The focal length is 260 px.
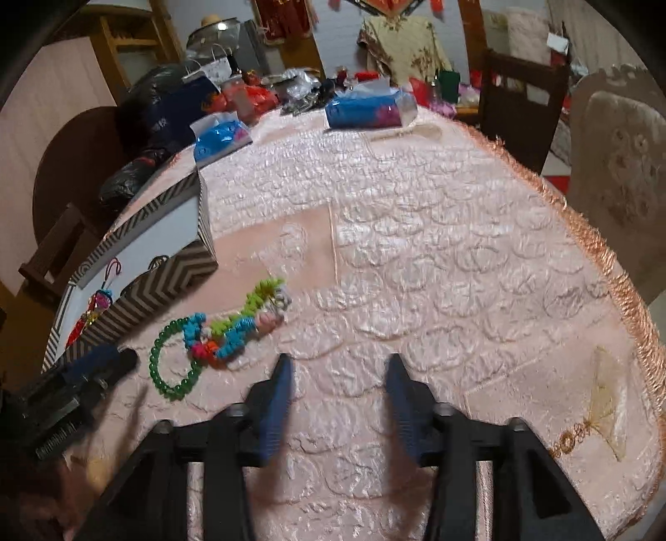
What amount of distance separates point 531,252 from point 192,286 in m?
0.278

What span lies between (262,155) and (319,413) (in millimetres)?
410

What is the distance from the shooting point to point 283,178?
11.48 inches

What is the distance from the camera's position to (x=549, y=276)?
130mm

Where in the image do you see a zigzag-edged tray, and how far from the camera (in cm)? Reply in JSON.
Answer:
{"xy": [167, 266], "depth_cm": 18.1}

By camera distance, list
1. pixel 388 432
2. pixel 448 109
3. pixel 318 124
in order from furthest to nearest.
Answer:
1. pixel 448 109
2. pixel 318 124
3. pixel 388 432

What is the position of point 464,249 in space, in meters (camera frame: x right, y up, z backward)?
(0.091, 0.032, -0.161)

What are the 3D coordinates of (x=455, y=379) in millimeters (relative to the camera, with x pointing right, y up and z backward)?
(61, -42, -114)

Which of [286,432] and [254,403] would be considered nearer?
[254,403]

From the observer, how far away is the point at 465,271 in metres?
0.151

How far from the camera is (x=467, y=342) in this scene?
0.124 metres

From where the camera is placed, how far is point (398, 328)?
0.140m

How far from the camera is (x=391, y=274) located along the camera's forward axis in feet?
0.534

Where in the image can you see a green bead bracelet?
(167,366)

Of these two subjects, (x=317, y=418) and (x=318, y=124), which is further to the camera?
(x=318, y=124)

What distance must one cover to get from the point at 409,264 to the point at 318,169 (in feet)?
0.626

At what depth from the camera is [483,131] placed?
0.684 m

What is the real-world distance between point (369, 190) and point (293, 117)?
1.568ft

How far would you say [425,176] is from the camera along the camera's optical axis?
0.226 meters
